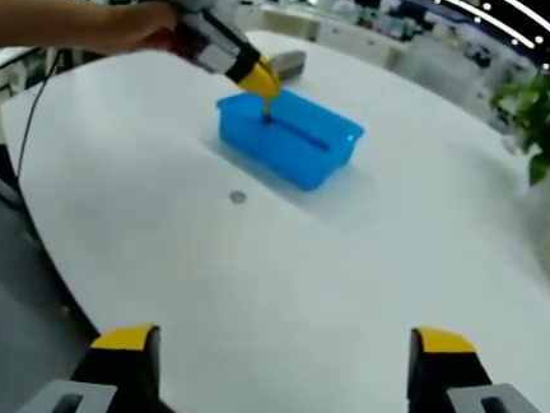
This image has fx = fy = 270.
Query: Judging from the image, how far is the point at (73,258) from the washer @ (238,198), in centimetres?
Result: ~18.1 centimetres
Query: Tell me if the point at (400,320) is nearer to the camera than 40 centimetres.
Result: Yes
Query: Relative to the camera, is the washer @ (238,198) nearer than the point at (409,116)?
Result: Yes
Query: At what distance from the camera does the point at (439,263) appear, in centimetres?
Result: ~25.9 centimetres
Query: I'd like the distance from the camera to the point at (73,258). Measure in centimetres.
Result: ~19.4 centimetres
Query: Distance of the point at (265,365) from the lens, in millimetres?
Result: ~168 millimetres
